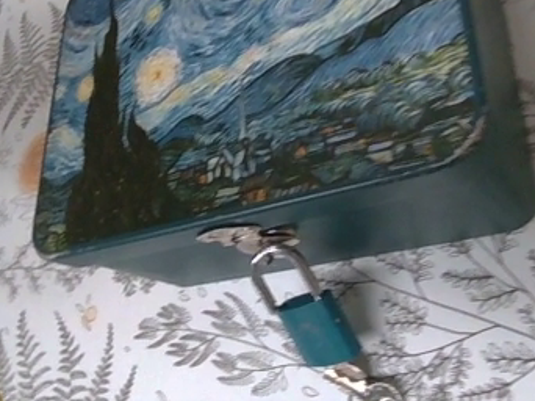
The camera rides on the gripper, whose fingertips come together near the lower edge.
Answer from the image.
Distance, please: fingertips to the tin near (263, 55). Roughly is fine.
5 inches away.

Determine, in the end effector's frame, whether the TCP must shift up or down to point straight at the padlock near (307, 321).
To aim directly at the padlock near (307, 321), the end effector must shift, in its own frame, down.

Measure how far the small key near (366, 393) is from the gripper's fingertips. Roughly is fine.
5 inches away.

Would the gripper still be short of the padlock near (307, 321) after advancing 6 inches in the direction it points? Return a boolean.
False

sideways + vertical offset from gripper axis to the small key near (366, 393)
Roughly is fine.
It's 1 inch to the right and 4 inches down in the gripper's frame.

